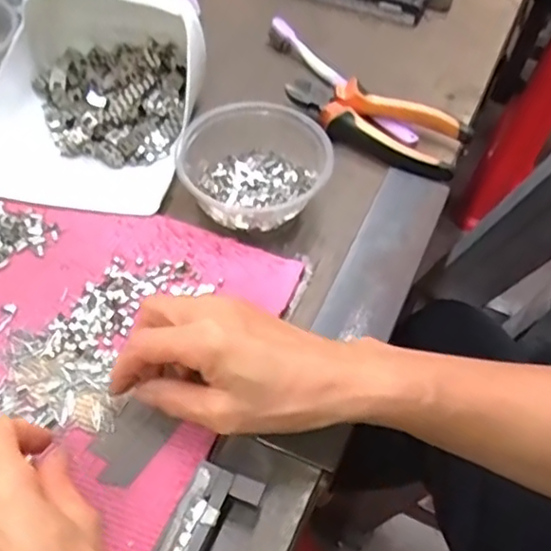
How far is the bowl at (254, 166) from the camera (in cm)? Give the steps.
Edge pixels: (175, 164), (334, 164)
Actual size parallel to the image plane ≈ 11.6 cm
Apparent size = 334 - 175 = 159 px
Focal length ≈ 630 px
Depth = focal length · actual size / apparent size = 630 · 11.6 / 159 = 46.0 cm
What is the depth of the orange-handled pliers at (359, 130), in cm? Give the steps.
Edge pixels: (293, 82), (462, 143)
Actual size parallel to the image plane ≈ 14.7 cm
Apparent size = √((462 - 293)² + (143 - 82)²) = 180 px
Depth = focal length · actual size / apparent size = 630 · 14.7 / 180 = 51.5 cm
